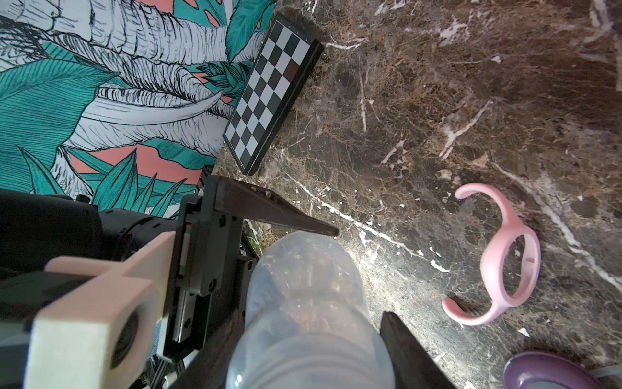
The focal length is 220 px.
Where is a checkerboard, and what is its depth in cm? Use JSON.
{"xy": [269, 91], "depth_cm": 43.5}
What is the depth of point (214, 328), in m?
0.158
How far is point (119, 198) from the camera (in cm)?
57.7
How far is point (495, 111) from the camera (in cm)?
23.2
